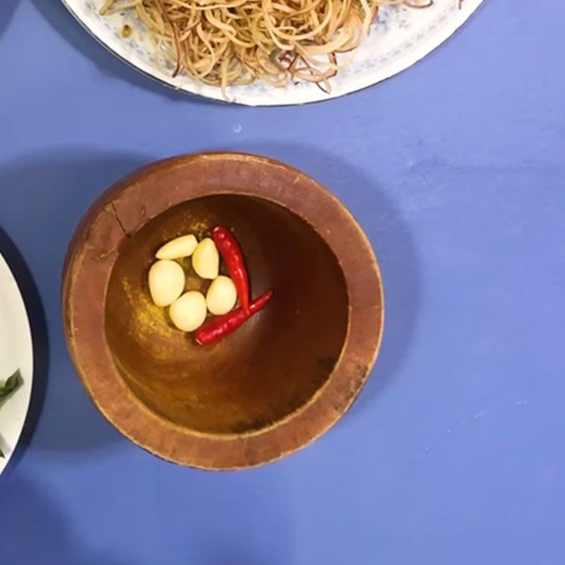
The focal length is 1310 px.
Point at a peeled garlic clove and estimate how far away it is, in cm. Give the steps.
Pixel: (165, 282)
Opposite edges: (163, 307), (168, 261)
Span in the image = √((168 - 163)² + (307 - 261)²) = 46 px
Physical span ≈ 2.7 cm
Depth = focal length × physical span / span in the image = 1310 × 2.7 / 46 = 76.9 cm
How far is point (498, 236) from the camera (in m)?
0.815
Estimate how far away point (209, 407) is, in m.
0.743
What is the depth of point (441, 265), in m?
0.815
